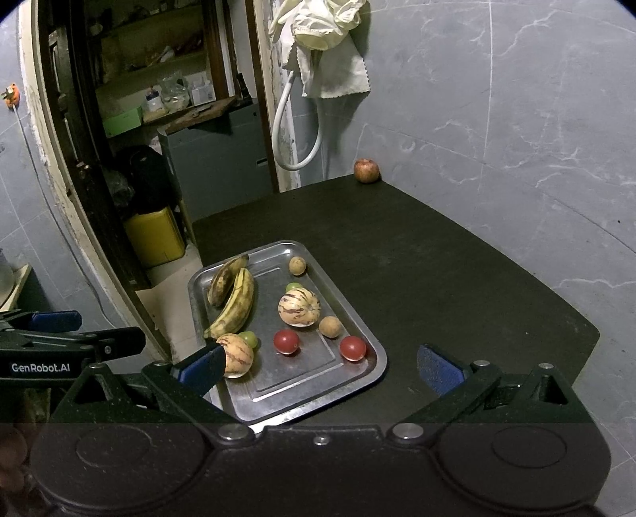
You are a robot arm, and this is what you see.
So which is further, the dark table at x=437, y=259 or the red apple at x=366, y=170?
I'd go with the red apple.
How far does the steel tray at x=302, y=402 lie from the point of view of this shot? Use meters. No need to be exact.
It's roughly 0.31 meters from the lens.
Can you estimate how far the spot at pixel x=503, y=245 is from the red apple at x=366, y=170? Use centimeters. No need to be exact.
Around 37 centimeters, point to point.
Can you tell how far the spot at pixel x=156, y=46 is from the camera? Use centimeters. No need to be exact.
Around 132 centimeters.
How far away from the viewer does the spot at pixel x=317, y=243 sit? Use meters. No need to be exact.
It's roughly 0.54 meters from the lens.
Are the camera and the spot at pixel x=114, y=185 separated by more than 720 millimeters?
Yep.
